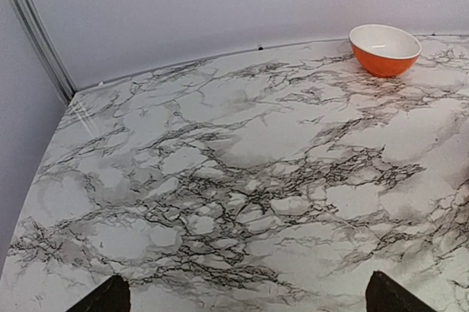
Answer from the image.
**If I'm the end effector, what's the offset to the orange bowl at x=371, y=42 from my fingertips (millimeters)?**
Right by 210 mm / up by 74 mm / forward by 390 mm.

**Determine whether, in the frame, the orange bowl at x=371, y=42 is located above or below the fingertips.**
Above.

